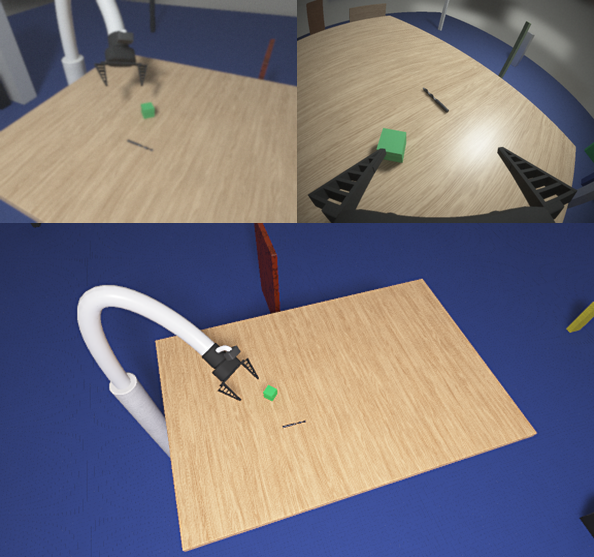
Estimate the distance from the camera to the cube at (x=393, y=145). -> around 16.7 centimetres
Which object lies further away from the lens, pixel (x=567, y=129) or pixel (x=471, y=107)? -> pixel (x=567, y=129)
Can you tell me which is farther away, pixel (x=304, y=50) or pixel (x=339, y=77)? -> pixel (x=304, y=50)
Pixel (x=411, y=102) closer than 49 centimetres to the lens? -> yes
